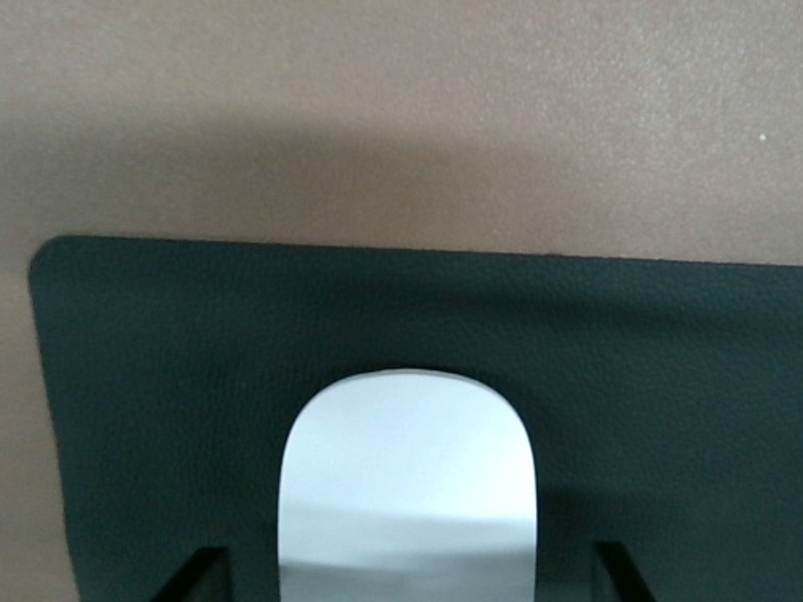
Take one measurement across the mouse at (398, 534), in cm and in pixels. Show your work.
Physical size ≈ 6.1 cm
Edges: (278, 534), (537, 534)
Apparent size = 537 − 278 = 259 px
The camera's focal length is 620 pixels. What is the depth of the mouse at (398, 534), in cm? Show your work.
Depth = focal length × physical size ÷ apparent size = 620 × 6.1 ÷ 259 = 14.6 cm
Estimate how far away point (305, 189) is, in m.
0.133
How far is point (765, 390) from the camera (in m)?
0.147
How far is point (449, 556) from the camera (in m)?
0.147
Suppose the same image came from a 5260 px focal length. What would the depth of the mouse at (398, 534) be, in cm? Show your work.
Depth = focal length × physical size ÷ apparent size = 5260 × 6.1 ÷ 259 = 123.9 cm
